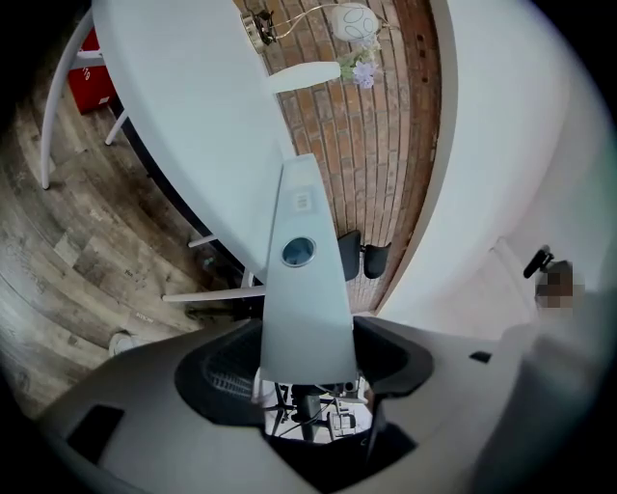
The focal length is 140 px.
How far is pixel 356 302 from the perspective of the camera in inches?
81.19

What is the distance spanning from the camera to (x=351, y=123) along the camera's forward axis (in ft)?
1.602

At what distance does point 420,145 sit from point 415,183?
0.225 metres

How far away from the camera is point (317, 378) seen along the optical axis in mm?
65

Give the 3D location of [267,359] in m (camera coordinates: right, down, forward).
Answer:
(-0.026, 0.070, 0.075)

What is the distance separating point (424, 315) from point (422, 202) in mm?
2746

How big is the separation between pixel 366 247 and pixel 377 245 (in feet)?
1.001

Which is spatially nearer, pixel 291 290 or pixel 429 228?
pixel 291 290

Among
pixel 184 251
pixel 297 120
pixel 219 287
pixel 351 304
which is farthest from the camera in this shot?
pixel 351 304

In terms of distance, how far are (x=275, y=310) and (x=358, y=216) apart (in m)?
0.868

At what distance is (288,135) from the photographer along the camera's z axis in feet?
1.678

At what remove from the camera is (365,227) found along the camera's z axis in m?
0.937

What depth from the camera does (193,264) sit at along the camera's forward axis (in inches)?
29.62

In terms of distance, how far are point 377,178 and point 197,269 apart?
116.7cm

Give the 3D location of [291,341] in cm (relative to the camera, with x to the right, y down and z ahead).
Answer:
(-1.1, 5.8, 8.1)

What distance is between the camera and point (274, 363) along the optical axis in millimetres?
74

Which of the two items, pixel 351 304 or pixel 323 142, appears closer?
pixel 323 142

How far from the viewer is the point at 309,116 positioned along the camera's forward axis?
1.520 feet

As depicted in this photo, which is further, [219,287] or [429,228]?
[219,287]

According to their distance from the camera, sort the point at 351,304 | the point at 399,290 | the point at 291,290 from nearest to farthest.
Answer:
the point at 291,290 < the point at 399,290 < the point at 351,304

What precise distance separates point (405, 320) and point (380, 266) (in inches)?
93.76

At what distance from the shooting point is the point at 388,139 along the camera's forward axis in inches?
20.90

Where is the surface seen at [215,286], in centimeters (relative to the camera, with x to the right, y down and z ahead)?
(-64.7, 27.4, 89.4)
